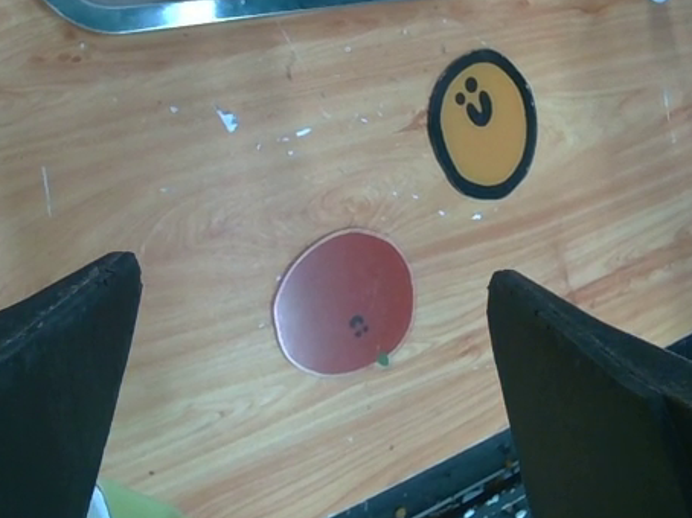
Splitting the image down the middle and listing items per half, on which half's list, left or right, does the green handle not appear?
right
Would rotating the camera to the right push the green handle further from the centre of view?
yes
